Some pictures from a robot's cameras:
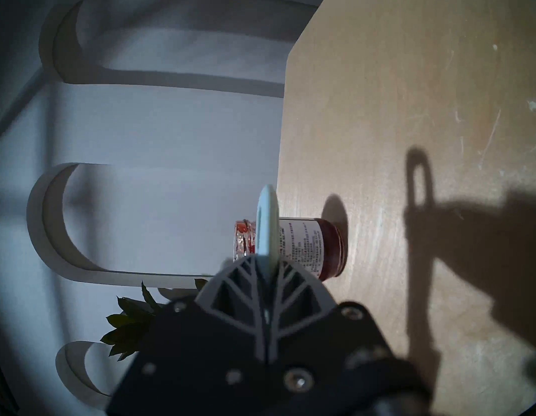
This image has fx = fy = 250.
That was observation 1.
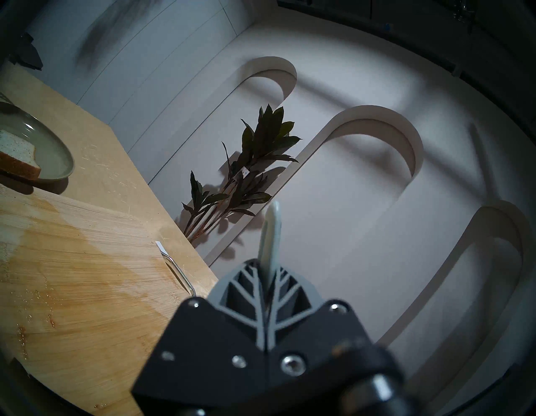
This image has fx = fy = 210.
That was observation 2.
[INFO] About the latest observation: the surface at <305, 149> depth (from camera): 169.0 cm
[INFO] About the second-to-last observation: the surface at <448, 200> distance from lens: 10.7 cm
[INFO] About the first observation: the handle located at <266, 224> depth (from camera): 11.3 cm
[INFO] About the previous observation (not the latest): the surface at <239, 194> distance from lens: 175.7 cm
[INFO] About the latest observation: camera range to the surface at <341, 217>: 161.7 cm
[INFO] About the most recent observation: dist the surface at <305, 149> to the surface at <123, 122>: 198.1 cm
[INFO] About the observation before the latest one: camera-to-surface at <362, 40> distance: 17.7 cm
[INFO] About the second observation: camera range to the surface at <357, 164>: 169.3 cm
